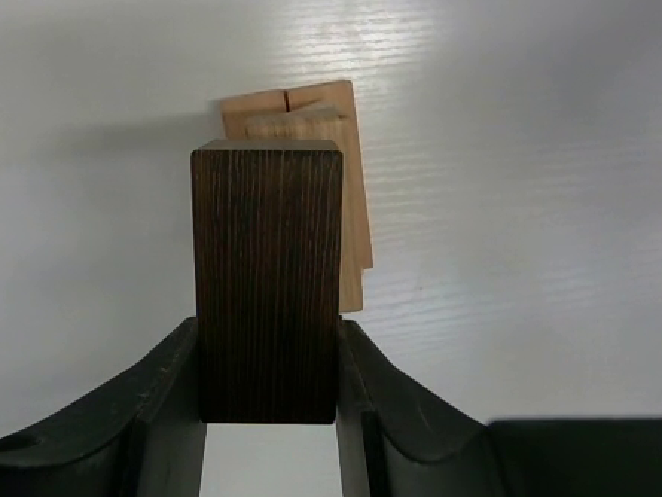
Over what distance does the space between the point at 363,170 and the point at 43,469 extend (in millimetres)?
203

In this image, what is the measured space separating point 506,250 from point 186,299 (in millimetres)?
140

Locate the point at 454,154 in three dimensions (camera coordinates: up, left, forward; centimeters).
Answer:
(3.9, -5.0, 24.3)

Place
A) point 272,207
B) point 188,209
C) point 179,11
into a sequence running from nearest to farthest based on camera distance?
point 272,207
point 179,11
point 188,209

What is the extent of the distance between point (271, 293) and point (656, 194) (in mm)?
211

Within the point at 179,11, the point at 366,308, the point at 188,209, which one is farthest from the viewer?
the point at 366,308

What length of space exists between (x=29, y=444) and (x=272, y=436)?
0.216 metres

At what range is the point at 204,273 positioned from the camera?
118mm

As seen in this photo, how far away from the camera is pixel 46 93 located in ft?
0.706

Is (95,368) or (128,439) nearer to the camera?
(128,439)

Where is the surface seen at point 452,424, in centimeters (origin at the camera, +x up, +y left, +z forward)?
(-2.4, -1.6, 7.9)

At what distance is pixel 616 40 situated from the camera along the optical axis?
238 millimetres

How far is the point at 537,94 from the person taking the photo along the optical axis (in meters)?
0.240

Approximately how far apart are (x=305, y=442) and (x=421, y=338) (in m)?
0.075

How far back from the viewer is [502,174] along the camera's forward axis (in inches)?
9.78

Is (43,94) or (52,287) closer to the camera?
(43,94)

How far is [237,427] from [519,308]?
0.141 meters

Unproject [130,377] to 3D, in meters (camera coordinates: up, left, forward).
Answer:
(-0.022, 0.035, 0.099)

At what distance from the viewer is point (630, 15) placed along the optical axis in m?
0.236

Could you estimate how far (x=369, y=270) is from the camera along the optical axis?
0.832ft

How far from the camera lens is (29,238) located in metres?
0.230

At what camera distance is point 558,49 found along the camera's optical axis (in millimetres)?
236
